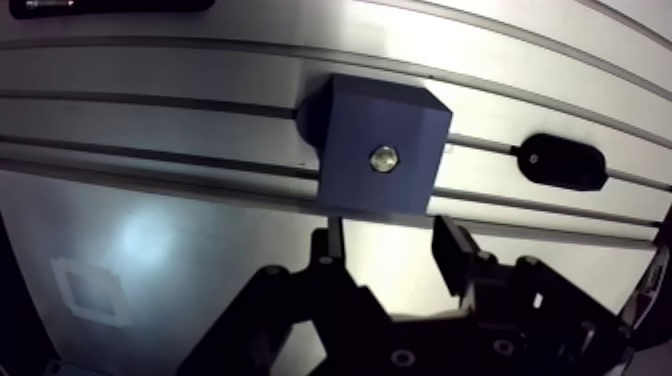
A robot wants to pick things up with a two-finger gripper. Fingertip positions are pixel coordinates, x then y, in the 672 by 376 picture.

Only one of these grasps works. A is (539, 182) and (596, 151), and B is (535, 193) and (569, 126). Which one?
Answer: B

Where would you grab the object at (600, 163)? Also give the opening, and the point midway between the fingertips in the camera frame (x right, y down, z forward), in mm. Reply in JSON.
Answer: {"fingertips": [[556, 199], [580, 131]], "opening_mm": 69, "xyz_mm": [228, -24, 300]}

